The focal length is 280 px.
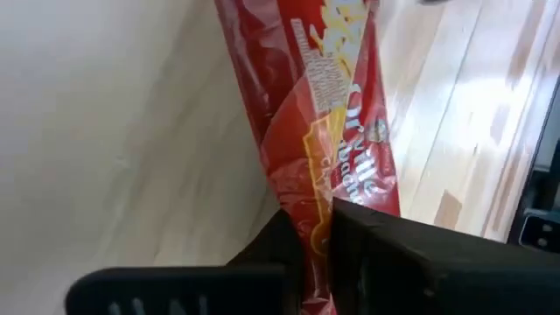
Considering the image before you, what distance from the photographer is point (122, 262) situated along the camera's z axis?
0.083 meters

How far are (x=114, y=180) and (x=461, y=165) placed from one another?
0.246 metres

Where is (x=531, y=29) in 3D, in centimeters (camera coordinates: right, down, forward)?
(28.4, -14.9, 32.1)

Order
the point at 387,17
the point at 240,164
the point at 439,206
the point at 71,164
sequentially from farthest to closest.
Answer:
the point at 439,206
the point at 387,17
the point at 240,164
the point at 71,164

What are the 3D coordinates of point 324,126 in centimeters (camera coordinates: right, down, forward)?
(1.2, -1.0, 8.4)

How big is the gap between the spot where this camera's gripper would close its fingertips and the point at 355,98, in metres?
0.051

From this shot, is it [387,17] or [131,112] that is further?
[387,17]

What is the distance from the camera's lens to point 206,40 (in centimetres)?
9.2

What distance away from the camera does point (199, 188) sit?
0.095m

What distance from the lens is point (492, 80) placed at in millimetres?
257

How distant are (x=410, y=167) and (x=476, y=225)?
15.0 cm

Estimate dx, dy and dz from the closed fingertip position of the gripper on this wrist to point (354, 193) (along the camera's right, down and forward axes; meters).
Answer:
(0.021, -0.005, 0.011)

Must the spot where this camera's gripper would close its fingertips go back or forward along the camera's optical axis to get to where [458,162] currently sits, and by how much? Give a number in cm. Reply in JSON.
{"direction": "forward", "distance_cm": 11.6}

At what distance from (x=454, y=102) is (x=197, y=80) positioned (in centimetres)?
19.7

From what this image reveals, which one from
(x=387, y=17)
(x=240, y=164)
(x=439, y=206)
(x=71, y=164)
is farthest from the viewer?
(x=439, y=206)

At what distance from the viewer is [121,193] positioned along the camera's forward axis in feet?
0.265

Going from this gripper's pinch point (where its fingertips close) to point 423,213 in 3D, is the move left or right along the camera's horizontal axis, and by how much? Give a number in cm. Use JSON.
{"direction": "right", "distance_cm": 9.0}

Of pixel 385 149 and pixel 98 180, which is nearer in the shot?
pixel 98 180

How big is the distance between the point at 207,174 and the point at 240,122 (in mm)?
22

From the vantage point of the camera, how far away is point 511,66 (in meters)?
0.288

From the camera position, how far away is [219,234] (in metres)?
0.102

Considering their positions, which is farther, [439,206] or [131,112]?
[439,206]

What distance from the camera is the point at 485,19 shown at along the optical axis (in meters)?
0.233

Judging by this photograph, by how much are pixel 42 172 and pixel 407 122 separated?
17.2cm

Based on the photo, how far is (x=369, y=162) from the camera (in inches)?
4.94

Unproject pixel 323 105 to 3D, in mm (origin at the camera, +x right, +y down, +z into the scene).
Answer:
(12, -16, 85)
